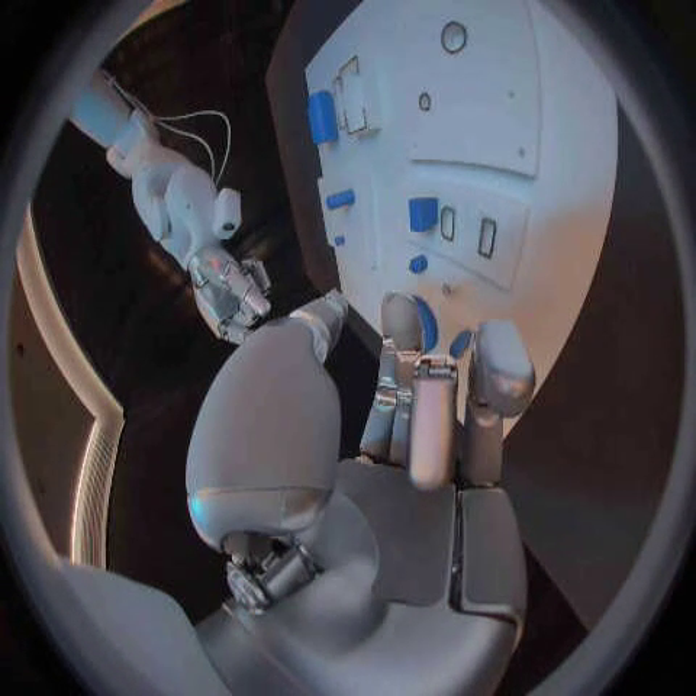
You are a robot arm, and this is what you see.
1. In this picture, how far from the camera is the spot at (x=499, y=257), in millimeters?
Roughly 114mm
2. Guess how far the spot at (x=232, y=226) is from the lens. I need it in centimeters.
Roughly 23.4cm
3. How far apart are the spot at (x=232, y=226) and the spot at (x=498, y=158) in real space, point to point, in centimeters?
Roughly 30.9cm
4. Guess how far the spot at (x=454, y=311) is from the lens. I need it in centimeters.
Roughly 18.3cm
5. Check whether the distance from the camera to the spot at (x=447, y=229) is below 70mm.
No
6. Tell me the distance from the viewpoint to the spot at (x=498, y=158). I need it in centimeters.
Roughly 8.2cm
